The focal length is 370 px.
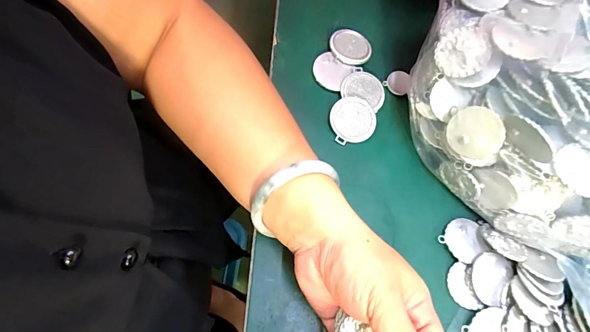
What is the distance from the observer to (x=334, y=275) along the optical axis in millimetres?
219

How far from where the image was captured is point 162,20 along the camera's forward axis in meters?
0.259

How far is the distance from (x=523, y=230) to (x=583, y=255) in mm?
52

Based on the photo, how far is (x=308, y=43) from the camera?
13.52 inches

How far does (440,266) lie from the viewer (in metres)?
0.296

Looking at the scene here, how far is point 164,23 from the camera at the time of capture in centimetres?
26.2

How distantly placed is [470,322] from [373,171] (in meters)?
0.137

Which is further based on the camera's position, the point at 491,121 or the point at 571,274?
the point at 571,274

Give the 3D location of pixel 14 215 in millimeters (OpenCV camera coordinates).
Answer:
(-113, 20, 146)

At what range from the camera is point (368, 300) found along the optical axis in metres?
0.208

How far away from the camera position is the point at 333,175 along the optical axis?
25.6 cm

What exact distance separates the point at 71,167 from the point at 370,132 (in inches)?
9.08

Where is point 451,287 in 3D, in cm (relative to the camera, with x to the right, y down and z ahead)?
(12.3, 9.6, 29.2)

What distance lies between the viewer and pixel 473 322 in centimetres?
28.0

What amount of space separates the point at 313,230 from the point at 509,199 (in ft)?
0.503

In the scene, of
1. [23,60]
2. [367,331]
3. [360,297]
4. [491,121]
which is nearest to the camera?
[23,60]

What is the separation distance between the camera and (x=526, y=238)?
11.79 inches

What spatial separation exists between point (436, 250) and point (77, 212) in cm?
25.6

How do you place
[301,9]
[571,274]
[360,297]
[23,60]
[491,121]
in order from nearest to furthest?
[23,60] → [360,297] → [491,121] → [571,274] → [301,9]

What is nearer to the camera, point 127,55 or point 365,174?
point 127,55

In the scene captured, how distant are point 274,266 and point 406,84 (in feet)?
0.664

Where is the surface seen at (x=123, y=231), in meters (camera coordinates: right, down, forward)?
(-0.095, 0.036, 0.201)

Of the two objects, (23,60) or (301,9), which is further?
(301,9)
